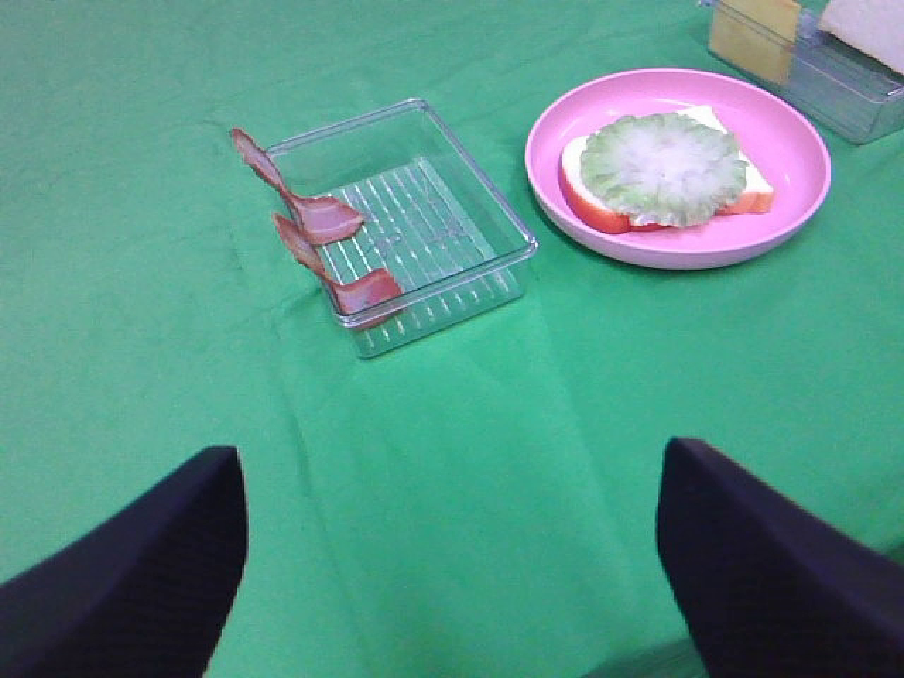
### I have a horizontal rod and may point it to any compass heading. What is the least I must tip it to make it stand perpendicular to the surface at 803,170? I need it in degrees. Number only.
45

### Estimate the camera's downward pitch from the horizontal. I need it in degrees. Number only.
52

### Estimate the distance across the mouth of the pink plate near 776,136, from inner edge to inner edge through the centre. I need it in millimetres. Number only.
193

